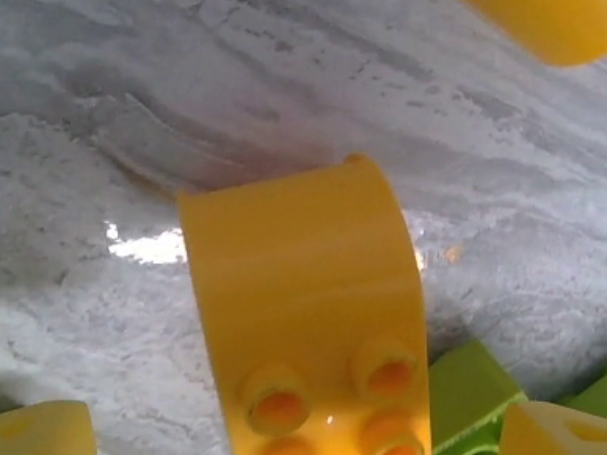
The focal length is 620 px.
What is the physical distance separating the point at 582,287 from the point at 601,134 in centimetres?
3.8

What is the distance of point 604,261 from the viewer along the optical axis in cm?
14.4

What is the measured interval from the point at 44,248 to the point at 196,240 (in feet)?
0.14

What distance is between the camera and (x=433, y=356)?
144 mm

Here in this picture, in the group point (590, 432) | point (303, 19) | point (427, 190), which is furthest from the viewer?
point (427, 190)

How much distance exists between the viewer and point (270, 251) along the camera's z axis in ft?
0.27

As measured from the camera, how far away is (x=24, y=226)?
4.25 inches

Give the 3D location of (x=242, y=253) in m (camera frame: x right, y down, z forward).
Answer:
(-0.008, 0.003, 0.083)

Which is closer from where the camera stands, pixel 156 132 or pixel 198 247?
pixel 198 247

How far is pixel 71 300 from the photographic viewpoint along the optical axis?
116 mm

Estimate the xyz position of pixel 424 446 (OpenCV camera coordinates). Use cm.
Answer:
(1.9, 3.4, 9.8)

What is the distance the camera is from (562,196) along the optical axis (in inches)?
5.26

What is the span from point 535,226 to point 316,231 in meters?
0.07

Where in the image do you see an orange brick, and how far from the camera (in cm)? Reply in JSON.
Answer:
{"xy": [311, 345], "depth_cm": 8.5}

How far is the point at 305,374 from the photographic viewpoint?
8.6cm

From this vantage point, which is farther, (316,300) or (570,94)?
(570,94)

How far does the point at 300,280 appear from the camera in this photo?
0.273ft

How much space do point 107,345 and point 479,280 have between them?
80 mm
